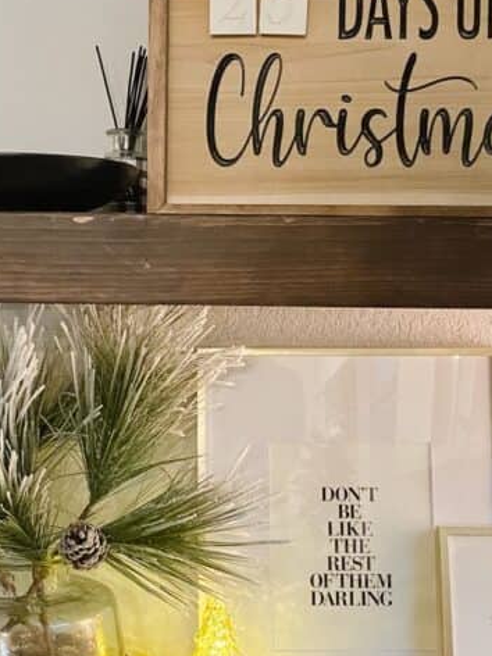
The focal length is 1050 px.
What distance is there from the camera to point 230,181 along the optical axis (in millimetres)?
803

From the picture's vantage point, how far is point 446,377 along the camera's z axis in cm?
95

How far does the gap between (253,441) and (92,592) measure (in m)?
0.20

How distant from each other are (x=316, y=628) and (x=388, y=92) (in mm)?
457

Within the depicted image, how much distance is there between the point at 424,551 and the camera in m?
0.93

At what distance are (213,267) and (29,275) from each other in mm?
129

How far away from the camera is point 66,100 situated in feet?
3.07

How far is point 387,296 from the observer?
29.3 inches

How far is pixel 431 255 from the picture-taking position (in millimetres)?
747

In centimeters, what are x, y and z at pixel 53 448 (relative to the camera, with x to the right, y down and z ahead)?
(-15, 9, 82)

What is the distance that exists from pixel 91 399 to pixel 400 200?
0.93ft

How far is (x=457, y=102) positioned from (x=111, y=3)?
328 mm

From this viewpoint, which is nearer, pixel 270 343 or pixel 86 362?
pixel 86 362

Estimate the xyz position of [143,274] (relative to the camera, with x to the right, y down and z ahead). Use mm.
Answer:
(-72, -38, 730)

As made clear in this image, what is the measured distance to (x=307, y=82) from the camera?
81 cm

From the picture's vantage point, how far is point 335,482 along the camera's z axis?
0.93 metres

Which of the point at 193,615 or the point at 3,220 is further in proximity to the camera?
the point at 193,615

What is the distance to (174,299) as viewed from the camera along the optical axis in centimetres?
73

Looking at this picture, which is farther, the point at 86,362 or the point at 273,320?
the point at 273,320

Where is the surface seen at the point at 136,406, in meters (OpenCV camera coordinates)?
(-0.09, 0.06, 0.82)

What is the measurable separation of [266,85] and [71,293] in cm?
23
